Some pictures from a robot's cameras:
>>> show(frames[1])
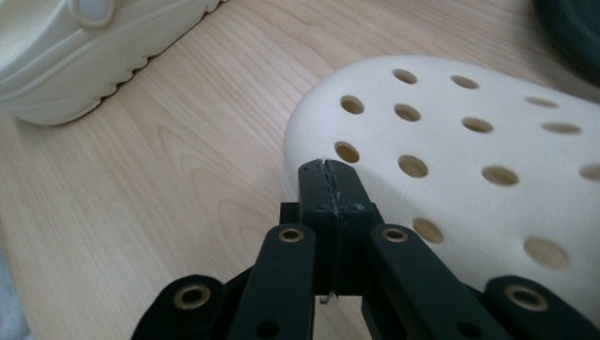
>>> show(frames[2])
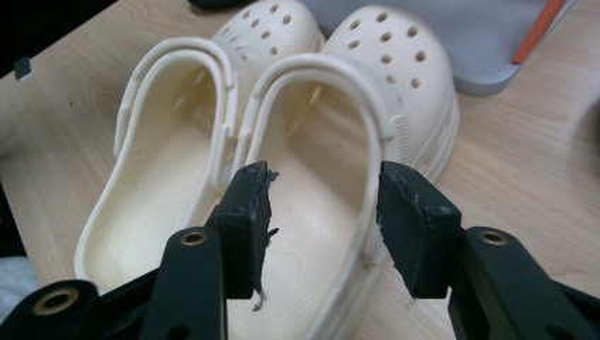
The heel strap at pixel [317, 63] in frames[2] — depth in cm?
13.7cm

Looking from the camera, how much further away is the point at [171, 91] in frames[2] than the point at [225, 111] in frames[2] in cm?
4.0cm

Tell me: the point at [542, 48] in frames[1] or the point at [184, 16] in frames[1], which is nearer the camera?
the point at [542, 48] in frames[1]

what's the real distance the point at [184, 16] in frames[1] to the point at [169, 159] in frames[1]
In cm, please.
11.5cm

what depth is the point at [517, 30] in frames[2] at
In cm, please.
24.9cm

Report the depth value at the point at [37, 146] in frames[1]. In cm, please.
22.8cm

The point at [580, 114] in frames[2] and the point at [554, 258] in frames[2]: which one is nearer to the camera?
the point at [554, 258] in frames[2]

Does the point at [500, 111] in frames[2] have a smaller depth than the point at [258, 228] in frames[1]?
no

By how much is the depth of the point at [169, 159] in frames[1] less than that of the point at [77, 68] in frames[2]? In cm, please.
18.6cm

